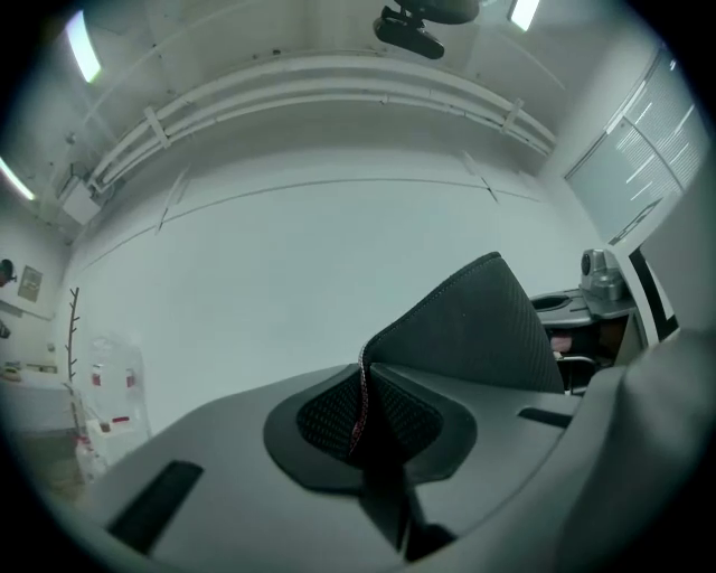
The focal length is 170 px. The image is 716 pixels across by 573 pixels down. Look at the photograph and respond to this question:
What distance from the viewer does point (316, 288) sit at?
2.087 feet

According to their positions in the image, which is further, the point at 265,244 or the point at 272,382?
the point at 265,244

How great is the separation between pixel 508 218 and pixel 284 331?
1.48m

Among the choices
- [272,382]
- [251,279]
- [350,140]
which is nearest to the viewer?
[272,382]

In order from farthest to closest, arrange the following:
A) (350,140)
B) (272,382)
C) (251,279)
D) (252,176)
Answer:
1. (350,140)
2. (252,176)
3. (251,279)
4. (272,382)

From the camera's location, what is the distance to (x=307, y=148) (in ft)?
3.04

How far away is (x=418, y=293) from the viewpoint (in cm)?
65.9

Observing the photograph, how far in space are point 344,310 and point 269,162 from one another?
3.415 feet

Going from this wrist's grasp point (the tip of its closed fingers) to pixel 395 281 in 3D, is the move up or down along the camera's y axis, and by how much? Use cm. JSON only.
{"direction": "up", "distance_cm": 6.4}

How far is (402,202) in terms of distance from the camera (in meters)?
0.81

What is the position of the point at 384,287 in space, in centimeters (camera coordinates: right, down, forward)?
(9.9, 1.1, 65.7)

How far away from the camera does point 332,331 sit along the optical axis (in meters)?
0.59

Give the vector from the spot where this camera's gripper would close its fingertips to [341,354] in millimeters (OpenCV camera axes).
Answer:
(-69, 195, 458)

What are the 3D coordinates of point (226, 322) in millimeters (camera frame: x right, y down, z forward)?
(-527, 155, 562)

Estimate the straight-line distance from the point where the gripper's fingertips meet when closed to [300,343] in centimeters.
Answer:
53.2

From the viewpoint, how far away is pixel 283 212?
29.08 inches

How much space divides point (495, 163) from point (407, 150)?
1.02 metres

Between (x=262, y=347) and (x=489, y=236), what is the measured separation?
4.068 ft

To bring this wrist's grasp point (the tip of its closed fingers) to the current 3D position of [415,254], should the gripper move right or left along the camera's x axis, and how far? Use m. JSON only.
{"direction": "right", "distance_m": 0.241}

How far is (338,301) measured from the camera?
0.63 meters

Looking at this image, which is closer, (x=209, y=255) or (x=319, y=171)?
(x=209, y=255)

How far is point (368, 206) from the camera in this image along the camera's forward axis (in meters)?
0.78

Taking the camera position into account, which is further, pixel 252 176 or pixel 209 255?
pixel 252 176

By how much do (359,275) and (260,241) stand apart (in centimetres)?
47.5

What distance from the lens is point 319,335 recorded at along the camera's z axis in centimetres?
58.3

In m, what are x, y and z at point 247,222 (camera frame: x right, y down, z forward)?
(-0.544, -0.304, 0.710)

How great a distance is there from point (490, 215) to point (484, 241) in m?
0.26
